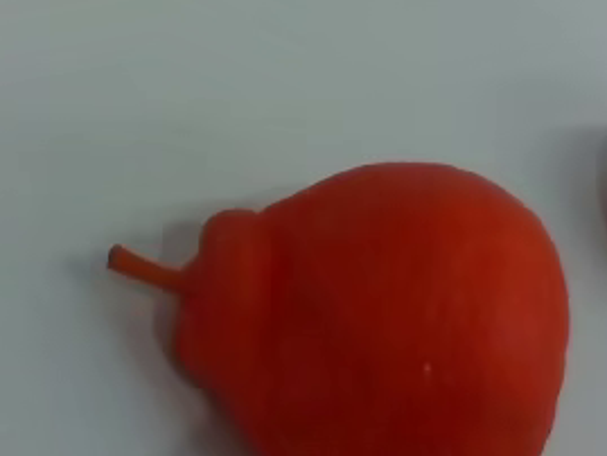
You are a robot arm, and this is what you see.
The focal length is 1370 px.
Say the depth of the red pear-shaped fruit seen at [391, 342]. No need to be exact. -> ~29 cm
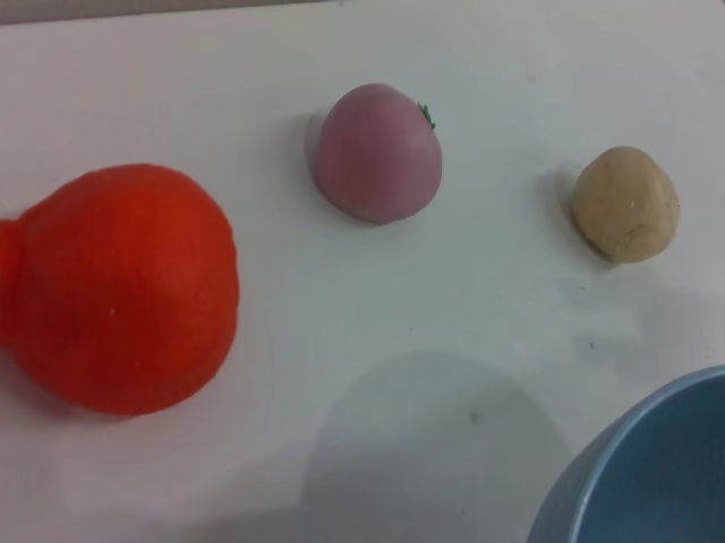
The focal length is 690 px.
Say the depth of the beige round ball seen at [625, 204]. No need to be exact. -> ~38 cm
